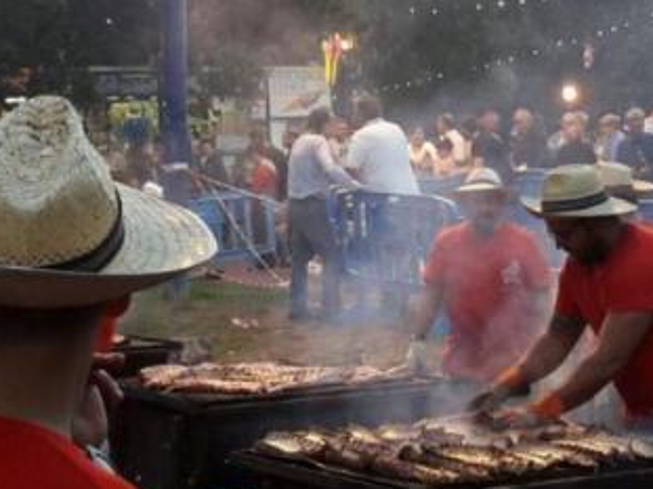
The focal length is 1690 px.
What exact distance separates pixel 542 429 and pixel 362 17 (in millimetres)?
43294

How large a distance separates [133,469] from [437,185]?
45.8ft

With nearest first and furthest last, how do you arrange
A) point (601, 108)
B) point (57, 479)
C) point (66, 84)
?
point (57, 479), point (66, 84), point (601, 108)

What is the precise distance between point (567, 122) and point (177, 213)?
1660cm

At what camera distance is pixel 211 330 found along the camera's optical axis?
15.4 metres

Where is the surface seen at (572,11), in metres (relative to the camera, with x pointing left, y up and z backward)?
(-7.29, 6.91, -49.61)

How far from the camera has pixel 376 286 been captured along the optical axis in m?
15.6

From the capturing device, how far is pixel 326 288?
16.0m

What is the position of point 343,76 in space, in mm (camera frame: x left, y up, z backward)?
(-514, 5048, -50558)

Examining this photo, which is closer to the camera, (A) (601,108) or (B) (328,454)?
(B) (328,454)

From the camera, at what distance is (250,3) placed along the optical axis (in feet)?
109

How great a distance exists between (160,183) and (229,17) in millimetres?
16959

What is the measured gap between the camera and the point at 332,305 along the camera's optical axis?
15.8m

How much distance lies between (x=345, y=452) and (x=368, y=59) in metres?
45.3

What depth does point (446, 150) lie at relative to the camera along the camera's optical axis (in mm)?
24921

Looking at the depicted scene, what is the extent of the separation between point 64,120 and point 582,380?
170 inches

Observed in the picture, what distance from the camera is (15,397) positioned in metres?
2.05

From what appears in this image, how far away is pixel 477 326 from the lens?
8155 millimetres

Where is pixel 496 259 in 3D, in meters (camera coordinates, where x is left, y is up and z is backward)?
(-0.83, -0.07, -8.19)

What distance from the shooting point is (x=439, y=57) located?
165 ft

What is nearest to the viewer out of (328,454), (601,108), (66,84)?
(328,454)

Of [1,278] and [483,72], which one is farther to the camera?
[483,72]

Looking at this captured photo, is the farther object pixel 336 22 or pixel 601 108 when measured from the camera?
pixel 601 108
